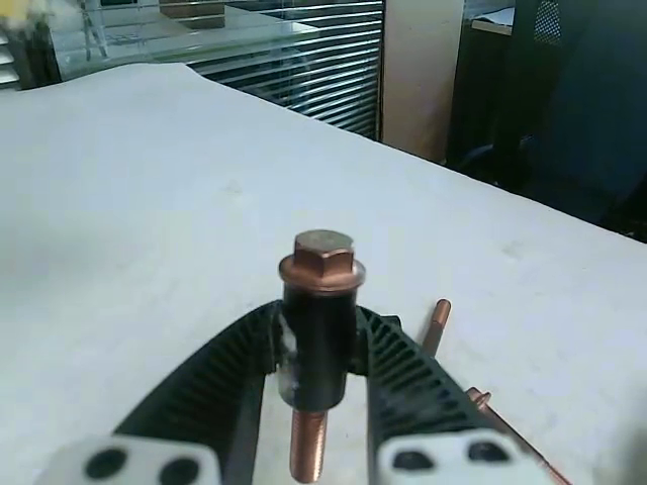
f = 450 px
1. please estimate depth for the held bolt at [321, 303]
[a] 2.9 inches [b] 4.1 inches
[b] 4.1 inches
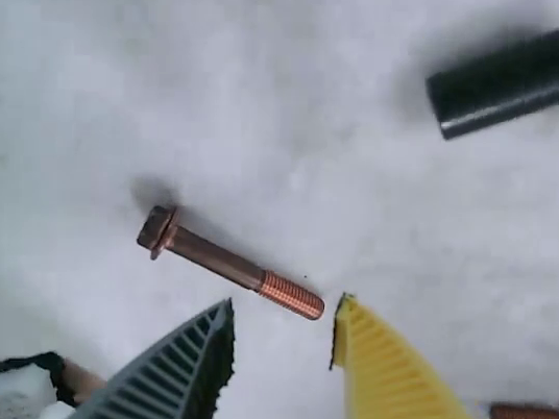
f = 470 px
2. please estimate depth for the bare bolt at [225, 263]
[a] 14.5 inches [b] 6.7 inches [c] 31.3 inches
[b] 6.7 inches
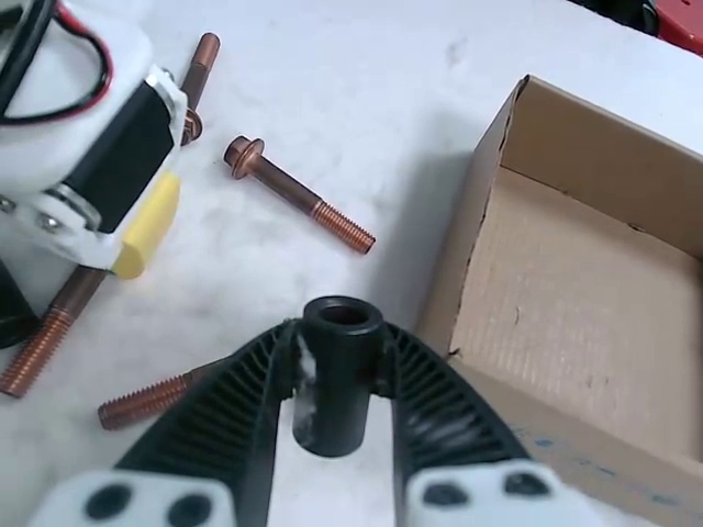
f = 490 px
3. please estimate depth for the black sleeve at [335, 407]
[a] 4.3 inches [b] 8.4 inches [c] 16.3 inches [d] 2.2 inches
[a] 4.3 inches
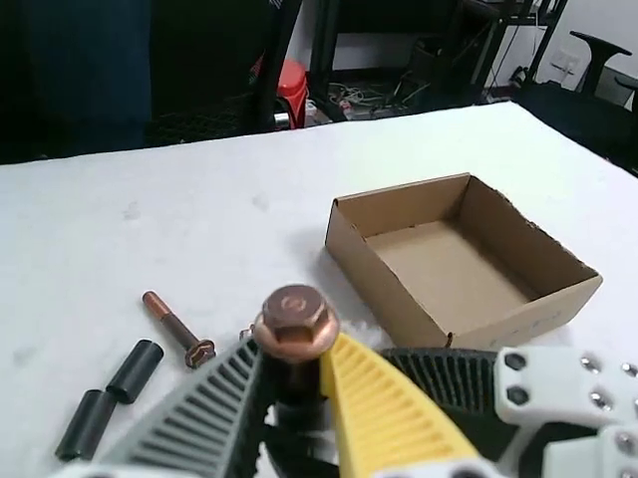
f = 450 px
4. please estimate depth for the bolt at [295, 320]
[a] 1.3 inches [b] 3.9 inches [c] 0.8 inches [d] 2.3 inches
[b] 3.9 inches
